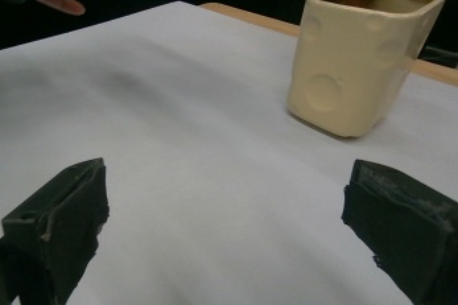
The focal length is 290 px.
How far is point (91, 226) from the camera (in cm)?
8.1
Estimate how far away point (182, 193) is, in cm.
22.6
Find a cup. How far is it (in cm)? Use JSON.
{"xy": [359, 62], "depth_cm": 21.2}
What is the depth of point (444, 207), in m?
0.063
